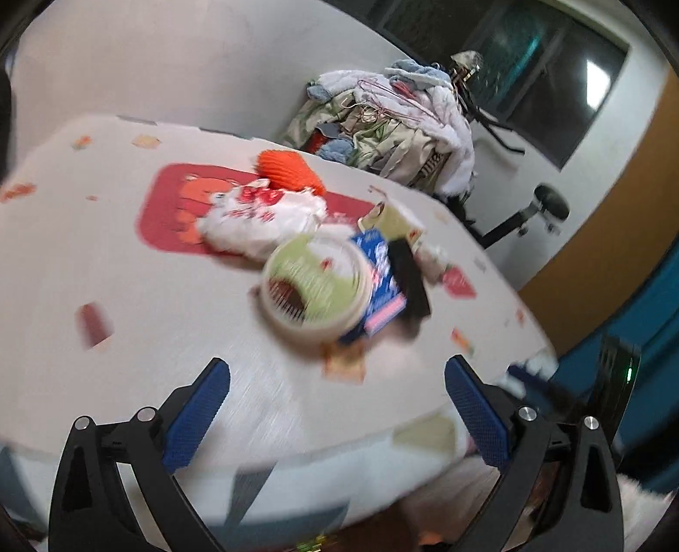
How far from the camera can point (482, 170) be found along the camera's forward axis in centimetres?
131.3

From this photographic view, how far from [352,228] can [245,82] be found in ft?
3.084

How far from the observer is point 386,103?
861 mm

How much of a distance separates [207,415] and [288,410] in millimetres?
90

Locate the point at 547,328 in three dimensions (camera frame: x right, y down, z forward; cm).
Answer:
(73.0, 17.9, 70.9)

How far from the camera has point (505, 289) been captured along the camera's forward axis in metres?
0.541

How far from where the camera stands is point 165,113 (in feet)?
2.387

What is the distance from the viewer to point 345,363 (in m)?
0.216

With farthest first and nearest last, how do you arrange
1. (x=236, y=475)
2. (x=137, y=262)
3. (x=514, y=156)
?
(x=514, y=156) → (x=137, y=262) → (x=236, y=475)

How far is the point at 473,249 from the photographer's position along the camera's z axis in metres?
0.605

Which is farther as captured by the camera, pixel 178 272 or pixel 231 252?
pixel 231 252

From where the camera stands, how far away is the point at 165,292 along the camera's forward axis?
17.6 cm

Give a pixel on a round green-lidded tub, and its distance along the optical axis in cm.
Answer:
(316,293), 18.9 cm

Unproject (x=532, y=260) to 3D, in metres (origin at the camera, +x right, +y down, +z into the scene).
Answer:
(1.024, -0.086, 1.147)

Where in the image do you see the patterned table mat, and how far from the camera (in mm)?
(121, 276), 160 mm

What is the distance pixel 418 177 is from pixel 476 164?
0.716 m

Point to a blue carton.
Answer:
(381, 284)

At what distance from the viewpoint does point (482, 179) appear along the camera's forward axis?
131.7 centimetres

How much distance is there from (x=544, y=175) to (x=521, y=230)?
42.8cm

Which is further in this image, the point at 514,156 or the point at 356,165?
the point at 514,156

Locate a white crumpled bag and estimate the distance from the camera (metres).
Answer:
(259, 219), 0.230 metres
